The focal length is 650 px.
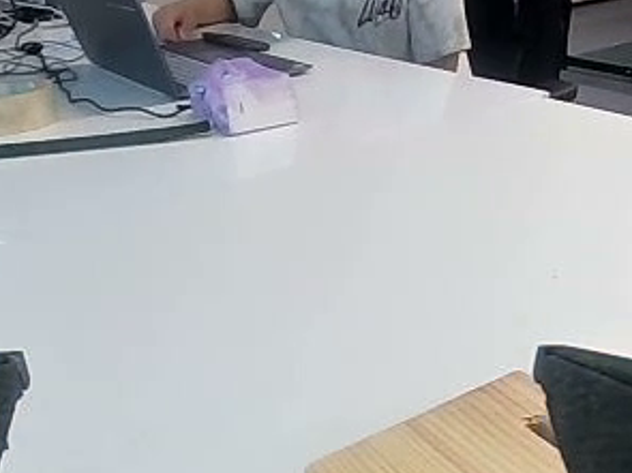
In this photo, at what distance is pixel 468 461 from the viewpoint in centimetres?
28.8

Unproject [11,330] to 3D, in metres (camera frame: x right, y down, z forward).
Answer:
(-0.200, 0.062, 0.408)

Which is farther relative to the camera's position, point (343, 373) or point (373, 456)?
point (343, 373)

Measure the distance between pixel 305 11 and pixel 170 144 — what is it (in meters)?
0.61

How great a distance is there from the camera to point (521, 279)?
476 mm

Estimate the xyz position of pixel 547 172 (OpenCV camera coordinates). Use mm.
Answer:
(218, -58, 654)

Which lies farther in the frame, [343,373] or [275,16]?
[275,16]

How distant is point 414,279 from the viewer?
0.47m

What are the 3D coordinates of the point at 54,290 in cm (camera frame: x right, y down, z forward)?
(-19.0, 3.9, 45.7)

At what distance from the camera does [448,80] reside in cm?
96.9

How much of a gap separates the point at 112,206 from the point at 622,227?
432 millimetres

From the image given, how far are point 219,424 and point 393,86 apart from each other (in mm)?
693

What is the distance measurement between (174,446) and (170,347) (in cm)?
8.9

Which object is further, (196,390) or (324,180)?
(324,180)

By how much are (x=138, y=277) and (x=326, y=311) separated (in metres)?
0.15

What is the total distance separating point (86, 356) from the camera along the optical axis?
38.5 centimetres

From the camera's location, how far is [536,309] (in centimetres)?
44.1

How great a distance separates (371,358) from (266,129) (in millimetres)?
451

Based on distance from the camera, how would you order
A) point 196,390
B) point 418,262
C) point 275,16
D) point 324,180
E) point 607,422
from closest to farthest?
point 607,422, point 196,390, point 418,262, point 324,180, point 275,16

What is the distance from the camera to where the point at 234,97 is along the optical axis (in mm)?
753

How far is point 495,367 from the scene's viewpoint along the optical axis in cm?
38.5

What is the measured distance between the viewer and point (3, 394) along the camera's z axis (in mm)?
85

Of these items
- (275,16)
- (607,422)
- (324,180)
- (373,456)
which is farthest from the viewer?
(275,16)
